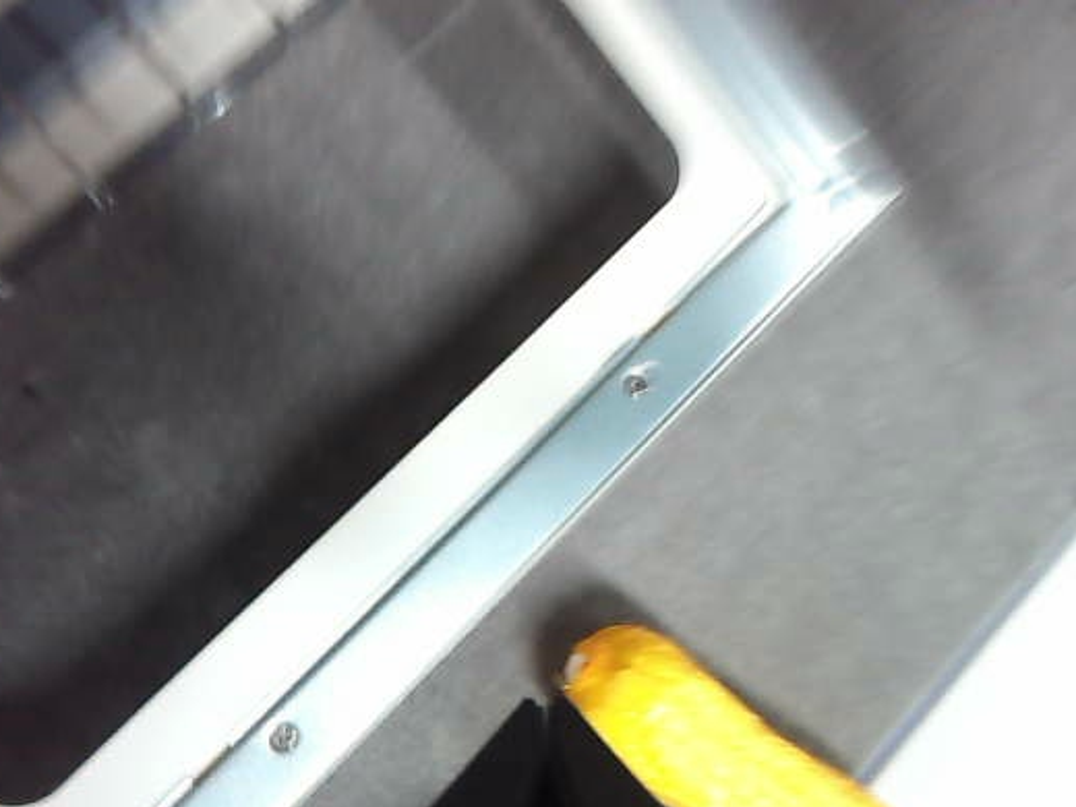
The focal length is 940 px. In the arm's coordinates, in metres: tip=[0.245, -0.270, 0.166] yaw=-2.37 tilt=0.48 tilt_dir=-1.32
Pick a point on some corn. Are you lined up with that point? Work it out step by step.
Corn: pixel (748, 764)
Going straight down, the gripper lands at: (443, 643)
Error right in the picture ≈ 0.088 m
Error up in the picture ≈ -0.038 m
Picture right, in the arm's axes = (cos(yaw), sin(yaw)) = (cos(-2.37), sin(-2.37)) = (-0.717, -0.697)
Picture up, in the arm's axes = (-sin(yaw), cos(yaw)) = (0.697, -0.717)
Move = error right × picture right + error up × picture up = 0.088 × (-0.717, -0.697) + (-0.038) × (0.697, -0.717) = (-0.090, -0.034) m
Goal = tip + move = (0.245, -0.270) + (-0.090, -0.034) = (0.155, -0.304) m
Distance to move = √((-0.090)² + (-0.034)²) = 0.096 m
Lined up (within 0.02 m)? 0.096 ≥ 0.02, so no
